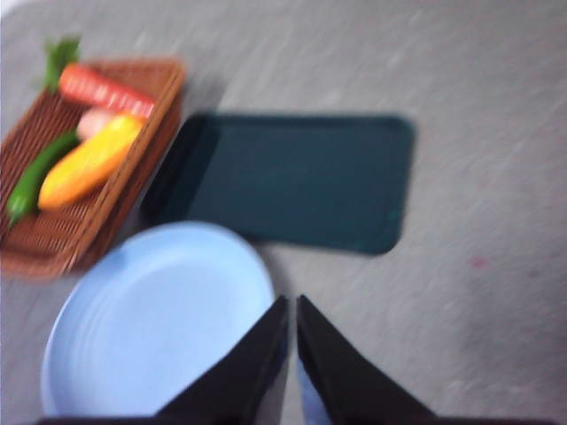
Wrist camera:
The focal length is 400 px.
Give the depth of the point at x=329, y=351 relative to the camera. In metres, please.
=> 0.085 m
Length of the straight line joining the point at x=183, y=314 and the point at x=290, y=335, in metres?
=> 0.261 m
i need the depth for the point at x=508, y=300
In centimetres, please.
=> 29.1 cm
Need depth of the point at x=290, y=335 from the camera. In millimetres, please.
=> 108 mm
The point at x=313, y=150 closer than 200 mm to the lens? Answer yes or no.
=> No
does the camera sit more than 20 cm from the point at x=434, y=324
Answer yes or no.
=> Yes
